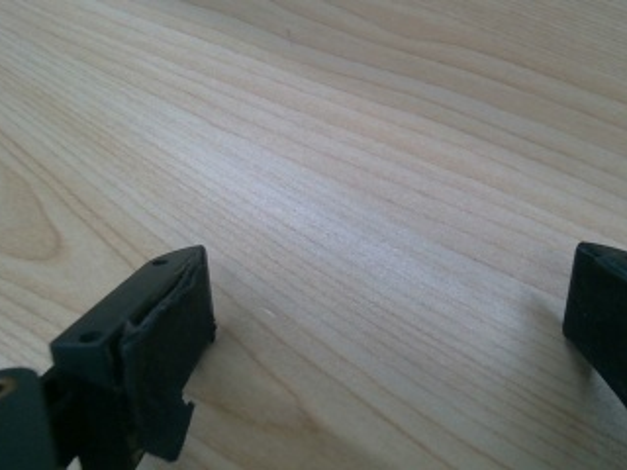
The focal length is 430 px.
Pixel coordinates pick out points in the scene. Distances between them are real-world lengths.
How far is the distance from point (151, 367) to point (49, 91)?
0.401ft

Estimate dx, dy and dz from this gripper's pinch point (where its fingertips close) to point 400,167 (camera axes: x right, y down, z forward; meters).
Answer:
(0.006, -0.026, 0.011)

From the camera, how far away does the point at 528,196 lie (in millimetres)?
113

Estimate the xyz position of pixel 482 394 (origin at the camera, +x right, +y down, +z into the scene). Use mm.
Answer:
(38, 36, 92)

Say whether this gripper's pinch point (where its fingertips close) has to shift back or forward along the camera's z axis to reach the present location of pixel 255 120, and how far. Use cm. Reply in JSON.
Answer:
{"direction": "forward", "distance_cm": 2.3}

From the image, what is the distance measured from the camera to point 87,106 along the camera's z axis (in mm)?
142

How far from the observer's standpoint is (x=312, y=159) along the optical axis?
0.13 metres

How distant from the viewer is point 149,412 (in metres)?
0.07

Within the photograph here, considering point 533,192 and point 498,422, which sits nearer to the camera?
point 498,422

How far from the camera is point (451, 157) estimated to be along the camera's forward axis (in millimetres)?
122

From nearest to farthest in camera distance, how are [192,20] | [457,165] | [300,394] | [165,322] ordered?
[165,322]
[300,394]
[457,165]
[192,20]

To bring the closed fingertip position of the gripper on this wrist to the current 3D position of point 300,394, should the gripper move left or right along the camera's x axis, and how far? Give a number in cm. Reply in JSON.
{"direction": "left", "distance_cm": 2.2}

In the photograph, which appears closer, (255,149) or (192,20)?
(255,149)

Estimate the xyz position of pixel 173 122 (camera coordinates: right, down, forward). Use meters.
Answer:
(-0.043, -0.035, 0.136)

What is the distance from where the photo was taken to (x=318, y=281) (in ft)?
0.35

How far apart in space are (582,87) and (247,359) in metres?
0.13

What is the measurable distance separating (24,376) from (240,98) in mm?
103

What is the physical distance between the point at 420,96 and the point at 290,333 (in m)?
0.08

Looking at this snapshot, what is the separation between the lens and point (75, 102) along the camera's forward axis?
0.14m

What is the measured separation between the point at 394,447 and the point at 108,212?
0.314 ft

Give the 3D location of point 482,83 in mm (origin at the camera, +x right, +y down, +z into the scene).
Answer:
(55, -50, 134)

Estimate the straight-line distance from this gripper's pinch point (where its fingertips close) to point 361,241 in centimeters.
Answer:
0.8

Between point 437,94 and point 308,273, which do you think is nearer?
point 308,273

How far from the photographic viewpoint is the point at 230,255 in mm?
114

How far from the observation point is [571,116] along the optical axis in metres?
0.12

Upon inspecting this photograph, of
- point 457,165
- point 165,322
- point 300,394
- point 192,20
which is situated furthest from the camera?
point 192,20

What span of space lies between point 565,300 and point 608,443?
3.2 cm
